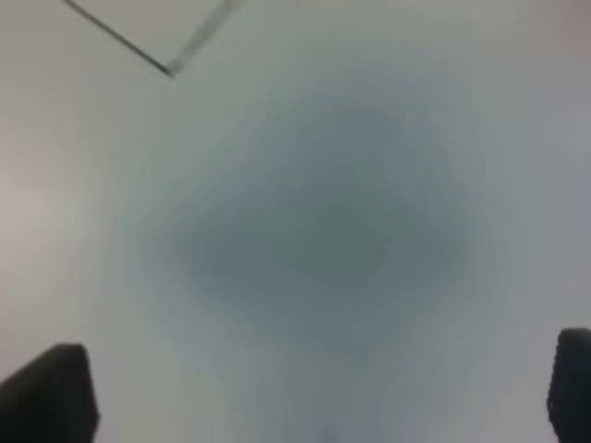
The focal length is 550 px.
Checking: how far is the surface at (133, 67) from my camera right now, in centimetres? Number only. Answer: 26.4
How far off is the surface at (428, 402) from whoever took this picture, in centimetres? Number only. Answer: 32.2
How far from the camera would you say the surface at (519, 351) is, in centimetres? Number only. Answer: 33.4
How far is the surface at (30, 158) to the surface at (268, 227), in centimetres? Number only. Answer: 11.6
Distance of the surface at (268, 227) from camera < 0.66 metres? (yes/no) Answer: Yes
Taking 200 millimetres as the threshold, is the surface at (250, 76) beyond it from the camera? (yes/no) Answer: Yes
